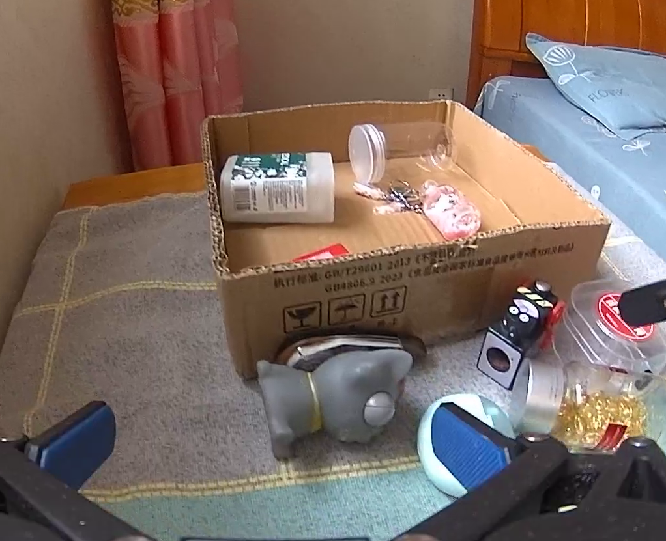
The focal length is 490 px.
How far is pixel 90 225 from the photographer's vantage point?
391 millimetres

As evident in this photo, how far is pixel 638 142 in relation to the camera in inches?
37.41

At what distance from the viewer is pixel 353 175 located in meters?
0.453

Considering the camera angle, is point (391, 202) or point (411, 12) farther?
point (411, 12)

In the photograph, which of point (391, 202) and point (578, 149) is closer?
point (391, 202)

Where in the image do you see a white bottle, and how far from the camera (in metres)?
(278, 187), 0.343 metres

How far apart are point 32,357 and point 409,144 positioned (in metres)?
0.366

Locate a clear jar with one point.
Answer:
[399,149]

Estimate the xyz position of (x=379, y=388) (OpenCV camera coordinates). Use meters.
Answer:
(0.022, 0.055, 0.220)

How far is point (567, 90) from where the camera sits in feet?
3.676

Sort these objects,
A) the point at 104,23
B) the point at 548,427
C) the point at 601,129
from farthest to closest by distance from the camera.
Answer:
the point at 601,129, the point at 104,23, the point at 548,427

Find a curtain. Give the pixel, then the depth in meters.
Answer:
[174,17], 0.611 meters

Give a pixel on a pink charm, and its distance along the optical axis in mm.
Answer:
(452, 209), 351 mm

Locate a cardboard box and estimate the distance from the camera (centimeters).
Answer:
(411, 269), 25.4 centimeters

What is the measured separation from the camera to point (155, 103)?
67.9 centimetres

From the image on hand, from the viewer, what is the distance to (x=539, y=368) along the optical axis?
23.3cm

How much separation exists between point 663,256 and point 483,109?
0.746m

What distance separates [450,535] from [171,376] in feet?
0.764

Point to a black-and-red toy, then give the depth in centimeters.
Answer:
(519, 330), 25.5 centimeters

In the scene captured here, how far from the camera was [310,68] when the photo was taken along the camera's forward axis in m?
1.351

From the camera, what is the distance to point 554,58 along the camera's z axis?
45.54 inches

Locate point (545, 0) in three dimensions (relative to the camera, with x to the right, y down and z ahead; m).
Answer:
(0.642, -0.784, 1.162)

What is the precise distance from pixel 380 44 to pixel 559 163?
0.670 meters
